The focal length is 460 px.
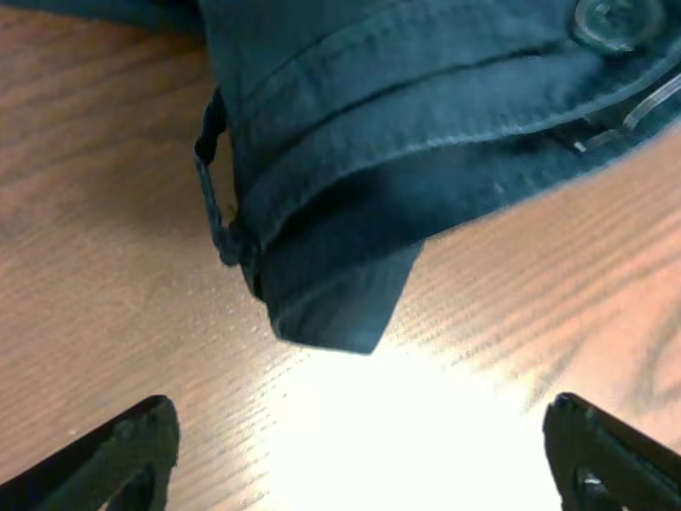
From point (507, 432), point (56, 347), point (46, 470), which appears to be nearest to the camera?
point (46, 470)

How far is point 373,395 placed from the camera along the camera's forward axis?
213 mm

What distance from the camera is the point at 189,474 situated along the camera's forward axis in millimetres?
205

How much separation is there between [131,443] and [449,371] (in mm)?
165

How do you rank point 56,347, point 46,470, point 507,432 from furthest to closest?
point 507,432 > point 56,347 > point 46,470

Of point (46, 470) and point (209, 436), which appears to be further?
point (209, 436)

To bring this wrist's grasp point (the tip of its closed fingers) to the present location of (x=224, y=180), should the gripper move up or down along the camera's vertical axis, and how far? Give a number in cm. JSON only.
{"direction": "up", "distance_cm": 6.6}

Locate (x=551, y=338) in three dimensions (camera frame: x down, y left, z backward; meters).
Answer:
(0.041, -0.105, -0.223)

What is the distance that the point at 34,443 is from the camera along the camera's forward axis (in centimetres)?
19.9

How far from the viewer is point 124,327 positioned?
203 mm

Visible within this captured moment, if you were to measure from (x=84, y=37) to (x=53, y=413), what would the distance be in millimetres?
161

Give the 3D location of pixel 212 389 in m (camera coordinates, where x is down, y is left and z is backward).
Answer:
(0.059, 0.056, -0.206)

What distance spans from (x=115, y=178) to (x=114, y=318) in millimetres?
60

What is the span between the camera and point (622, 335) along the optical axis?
22.7 cm

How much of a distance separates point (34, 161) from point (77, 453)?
17.2 centimetres

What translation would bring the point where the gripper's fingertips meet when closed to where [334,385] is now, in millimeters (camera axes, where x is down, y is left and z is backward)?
(26, 7, -117)

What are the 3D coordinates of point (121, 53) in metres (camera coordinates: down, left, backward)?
(-0.087, 0.095, -0.203)

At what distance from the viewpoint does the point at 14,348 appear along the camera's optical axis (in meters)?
0.198

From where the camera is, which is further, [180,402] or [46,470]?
[180,402]

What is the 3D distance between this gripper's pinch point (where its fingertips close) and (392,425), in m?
0.129

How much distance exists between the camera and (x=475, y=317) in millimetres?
219

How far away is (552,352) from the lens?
22.3cm

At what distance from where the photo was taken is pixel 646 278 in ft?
0.749

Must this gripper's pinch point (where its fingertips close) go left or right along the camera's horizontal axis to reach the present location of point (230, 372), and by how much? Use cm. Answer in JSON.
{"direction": "left", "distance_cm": 5.3}

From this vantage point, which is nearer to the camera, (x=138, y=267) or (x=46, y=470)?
(x=46, y=470)

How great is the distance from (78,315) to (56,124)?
0.269 feet

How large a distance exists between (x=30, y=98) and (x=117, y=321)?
10.1cm
